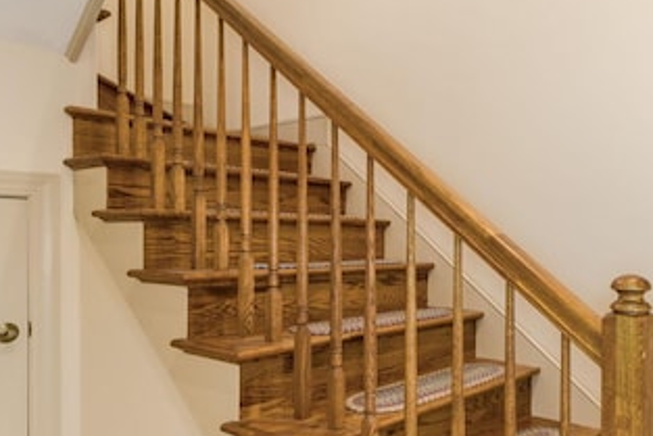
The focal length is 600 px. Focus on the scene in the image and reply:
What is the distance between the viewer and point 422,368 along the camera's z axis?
203cm

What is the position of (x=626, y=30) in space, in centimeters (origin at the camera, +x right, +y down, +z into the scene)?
(99, -62, 184)

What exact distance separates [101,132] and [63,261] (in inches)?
19.5

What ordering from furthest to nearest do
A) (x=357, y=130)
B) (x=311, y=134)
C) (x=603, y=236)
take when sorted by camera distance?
(x=311, y=134), (x=603, y=236), (x=357, y=130)

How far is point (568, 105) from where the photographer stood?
200cm

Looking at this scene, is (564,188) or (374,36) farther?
(374,36)

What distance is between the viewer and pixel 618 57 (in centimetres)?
186

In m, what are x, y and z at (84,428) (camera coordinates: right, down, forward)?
(-0.85, 0.78, 2.42)

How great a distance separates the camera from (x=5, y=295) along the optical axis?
2.36 metres

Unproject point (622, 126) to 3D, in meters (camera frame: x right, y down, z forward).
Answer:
(0.98, -0.31, 1.84)

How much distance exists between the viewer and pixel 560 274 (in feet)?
6.52

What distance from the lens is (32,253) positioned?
7.84 feet

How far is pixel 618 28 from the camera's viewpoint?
186 centimetres

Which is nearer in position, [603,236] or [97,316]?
[603,236]

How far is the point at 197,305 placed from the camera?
183 centimetres

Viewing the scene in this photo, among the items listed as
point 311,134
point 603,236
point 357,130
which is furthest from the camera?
point 311,134

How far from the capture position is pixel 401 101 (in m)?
2.59

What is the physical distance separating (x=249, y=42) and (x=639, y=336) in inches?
55.6

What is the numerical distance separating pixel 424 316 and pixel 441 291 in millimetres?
308

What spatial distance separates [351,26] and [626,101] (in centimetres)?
140

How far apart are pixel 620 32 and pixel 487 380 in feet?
4.03

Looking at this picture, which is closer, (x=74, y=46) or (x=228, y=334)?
(x=228, y=334)

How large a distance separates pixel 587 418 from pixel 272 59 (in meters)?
1.55
